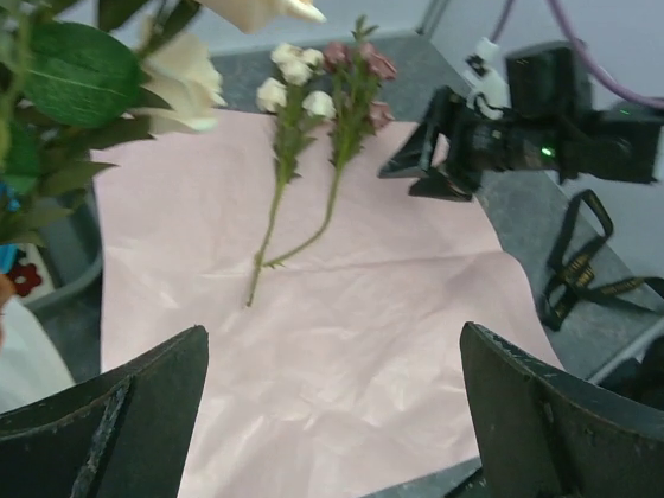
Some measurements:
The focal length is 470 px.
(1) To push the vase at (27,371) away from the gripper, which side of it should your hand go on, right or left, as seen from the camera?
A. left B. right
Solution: B.
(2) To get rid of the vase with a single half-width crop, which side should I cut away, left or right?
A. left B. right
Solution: A.
